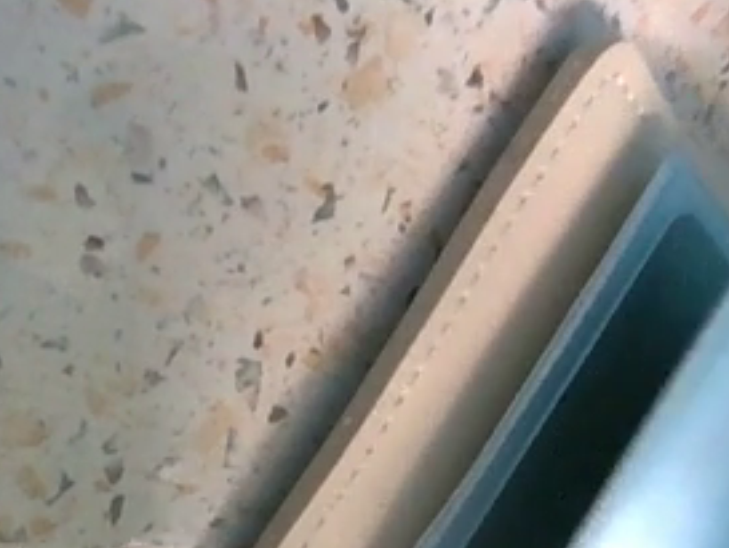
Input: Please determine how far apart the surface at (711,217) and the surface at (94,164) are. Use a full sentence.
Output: The surface at (94,164) lies at a distance from the surface at (711,217) of about 76 millimeters.
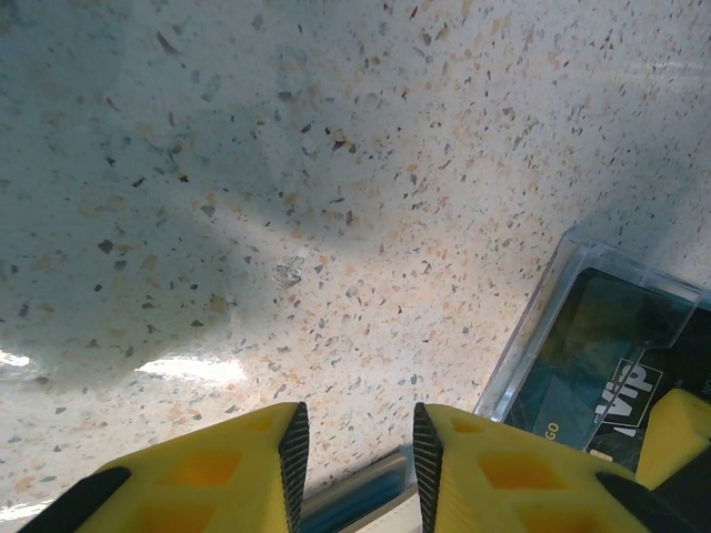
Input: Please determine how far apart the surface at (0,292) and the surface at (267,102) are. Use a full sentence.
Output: The surface at (267,102) lies at a distance from the surface at (0,292) of about 58 millimeters.
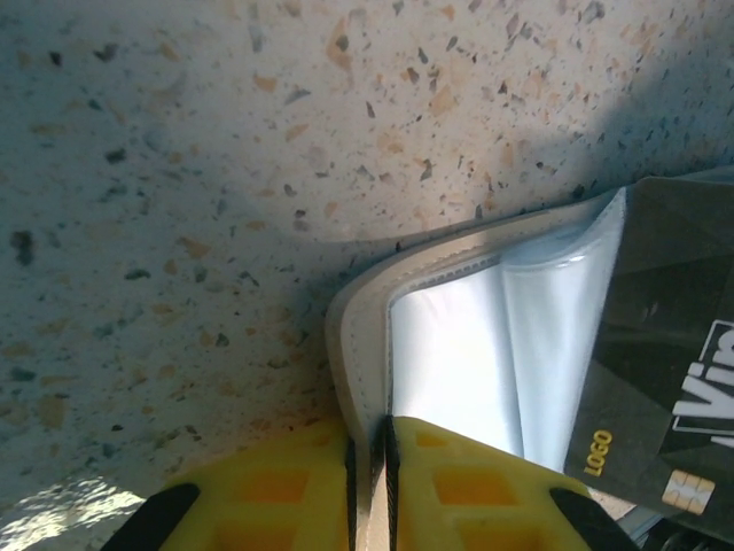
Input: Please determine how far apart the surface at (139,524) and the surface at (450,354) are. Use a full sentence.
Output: The surface at (450,354) lies at a distance from the surface at (139,524) of about 65 millimeters.
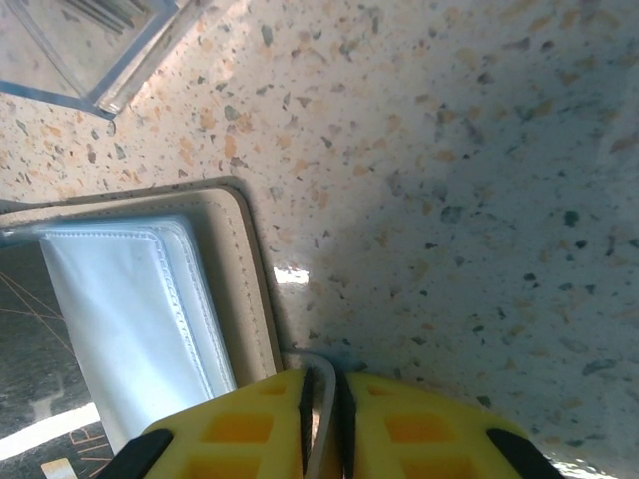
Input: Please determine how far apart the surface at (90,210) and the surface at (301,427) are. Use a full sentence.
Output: The surface at (301,427) lies at a distance from the surface at (90,210) of about 76 millimeters.
